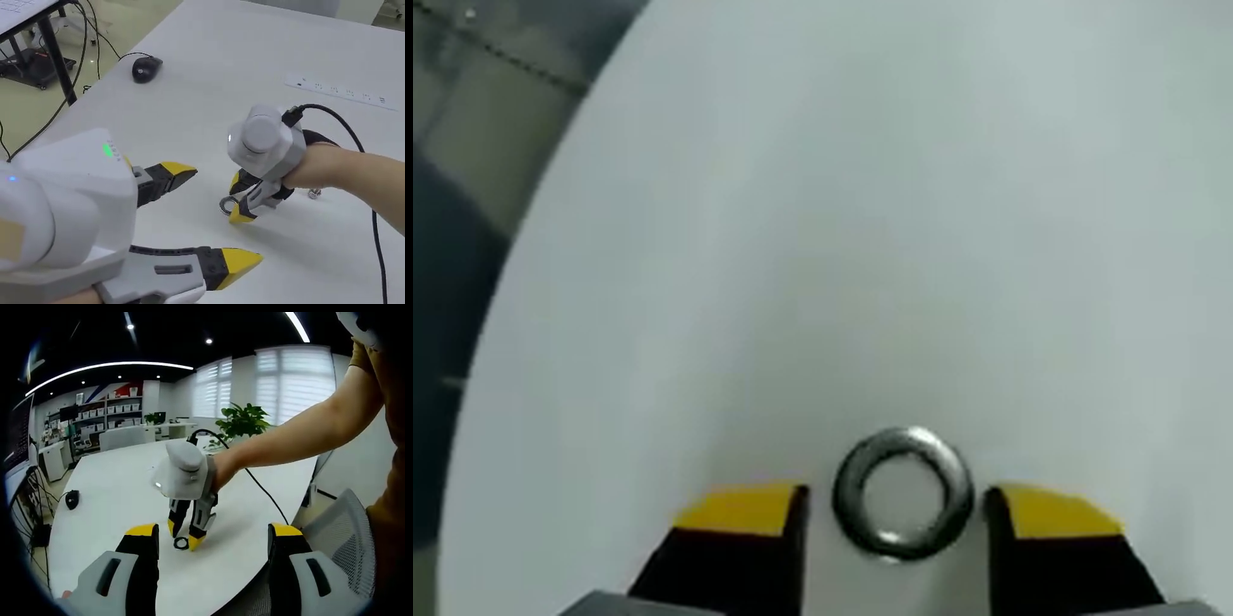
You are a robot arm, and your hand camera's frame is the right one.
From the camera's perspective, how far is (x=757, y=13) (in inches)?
7.13

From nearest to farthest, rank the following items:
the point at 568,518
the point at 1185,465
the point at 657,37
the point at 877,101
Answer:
1. the point at 1185,465
2. the point at 568,518
3. the point at 877,101
4. the point at 657,37

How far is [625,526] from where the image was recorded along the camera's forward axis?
132 mm

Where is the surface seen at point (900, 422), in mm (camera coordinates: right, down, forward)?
(20, 30, 130)

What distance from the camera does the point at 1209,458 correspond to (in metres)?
0.112

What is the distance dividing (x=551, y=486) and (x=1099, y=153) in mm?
206

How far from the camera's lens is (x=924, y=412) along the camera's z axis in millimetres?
130

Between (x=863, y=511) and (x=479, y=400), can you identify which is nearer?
(x=863, y=511)

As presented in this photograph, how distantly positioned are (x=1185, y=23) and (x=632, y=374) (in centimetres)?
25.8

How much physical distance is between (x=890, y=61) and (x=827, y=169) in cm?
5.0

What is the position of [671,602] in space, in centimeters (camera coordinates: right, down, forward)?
(-2.5, 4.7, 7.0)

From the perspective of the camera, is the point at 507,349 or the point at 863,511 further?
the point at 507,349

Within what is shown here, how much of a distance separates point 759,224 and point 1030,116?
9.5 cm

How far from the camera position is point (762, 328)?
14.3cm

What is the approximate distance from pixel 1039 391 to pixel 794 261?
0.255ft

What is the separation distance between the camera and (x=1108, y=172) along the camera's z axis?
141 millimetres

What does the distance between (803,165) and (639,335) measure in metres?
0.073

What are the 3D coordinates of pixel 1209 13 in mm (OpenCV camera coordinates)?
(178, -135, 156)

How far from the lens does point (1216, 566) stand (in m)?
0.102

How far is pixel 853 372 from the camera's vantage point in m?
0.136

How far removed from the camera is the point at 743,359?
141mm

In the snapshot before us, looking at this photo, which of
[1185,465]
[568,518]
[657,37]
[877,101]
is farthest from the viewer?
[657,37]

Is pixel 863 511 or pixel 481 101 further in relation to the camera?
pixel 481 101
